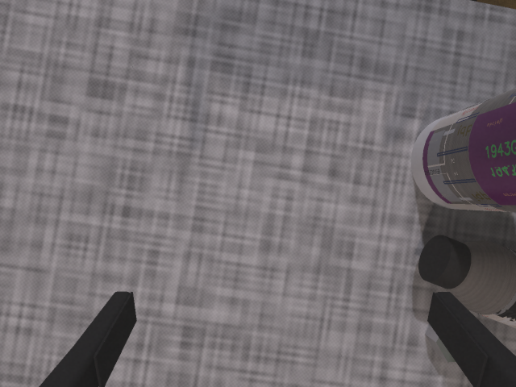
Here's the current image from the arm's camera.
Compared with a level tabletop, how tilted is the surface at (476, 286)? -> approximately 36°
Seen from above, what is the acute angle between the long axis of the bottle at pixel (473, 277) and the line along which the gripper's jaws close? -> approximately 21°
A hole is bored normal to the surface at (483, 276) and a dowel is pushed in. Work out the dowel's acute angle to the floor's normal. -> approximately 27°
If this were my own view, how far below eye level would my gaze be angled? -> approximately 87°
